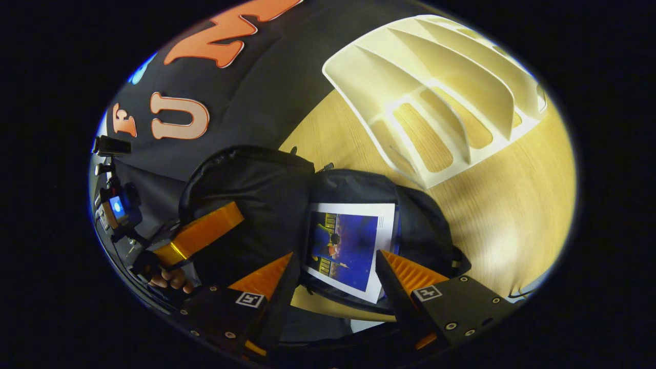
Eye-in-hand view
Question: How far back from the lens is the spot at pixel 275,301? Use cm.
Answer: 7.0

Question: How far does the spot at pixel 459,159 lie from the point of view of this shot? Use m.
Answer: 0.188

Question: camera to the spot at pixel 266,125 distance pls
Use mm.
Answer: 602

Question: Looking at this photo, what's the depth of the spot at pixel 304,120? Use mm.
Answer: 624

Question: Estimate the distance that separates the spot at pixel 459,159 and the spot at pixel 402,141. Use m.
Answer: 0.115

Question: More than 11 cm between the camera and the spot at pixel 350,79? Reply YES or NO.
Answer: YES

